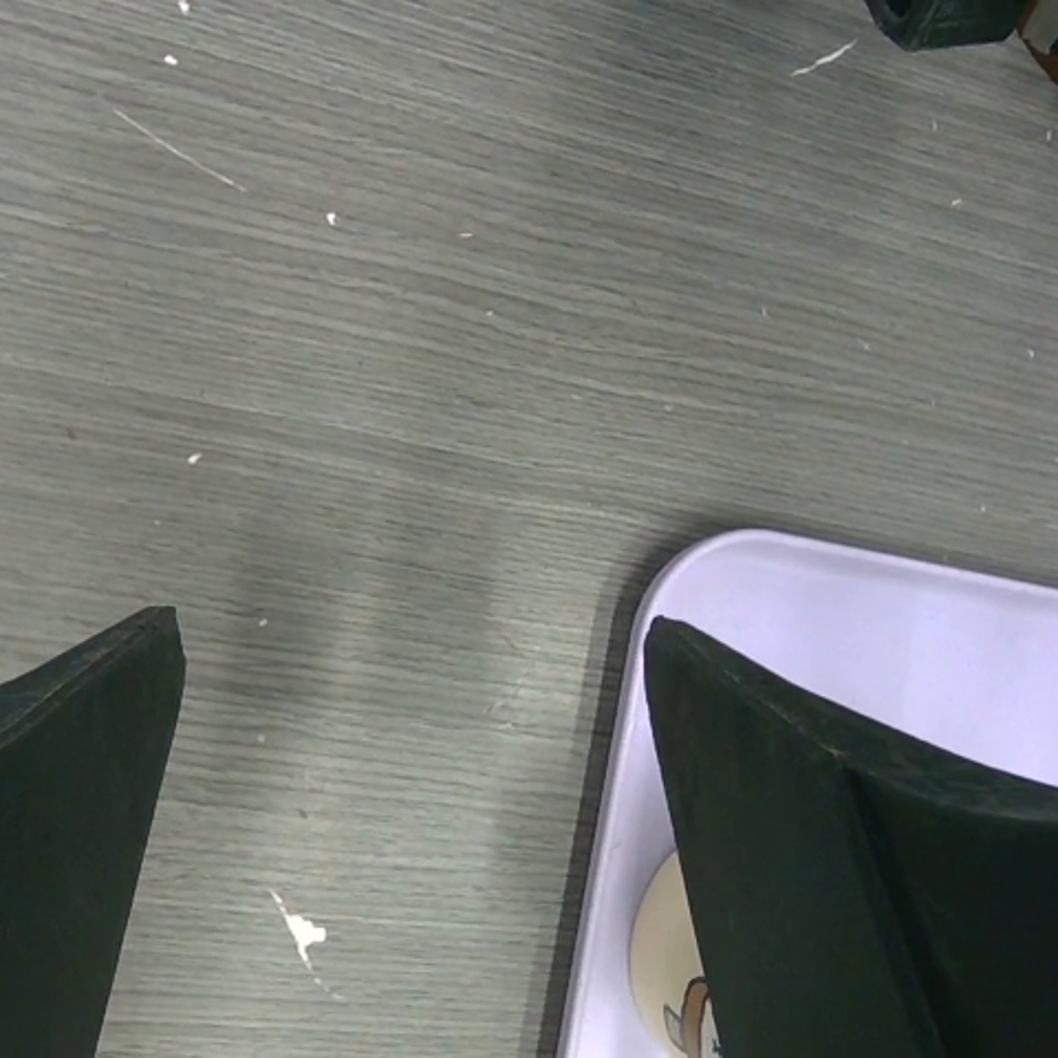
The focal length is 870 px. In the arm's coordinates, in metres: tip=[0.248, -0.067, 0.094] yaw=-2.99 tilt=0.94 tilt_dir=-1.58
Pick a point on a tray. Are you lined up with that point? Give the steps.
Tray: pixel (999, 671)
Where the gripper would land if it went straight down: (344, 608)
Offset right in the picture ≈ 0.206 m
Offset up in the picture ≈ -0.018 m
Picture right, in the arm's axes = (cos(yaw), sin(yaw)) = (cos(-2.99), sin(-2.99)) = (-0.989, -0.151)
Picture up, in the arm's axes = (-sin(yaw), cos(yaw)) = (0.151, -0.989)
Move = offset right · picture right + offset up · picture up = 0.206 · (-0.989, -0.151) + (-0.018) · (0.151, -0.989) = (-0.206, -0.013) m
Goal = tip + move = (0.248, -0.067) + (-0.206, -0.013) = (0.042, -0.080) m
Distance to move = √((-0.206)² + (-0.013)²) = 0.206 m
Lined up (within 0.02 m)? 0.206 ≥ 0.02, so no
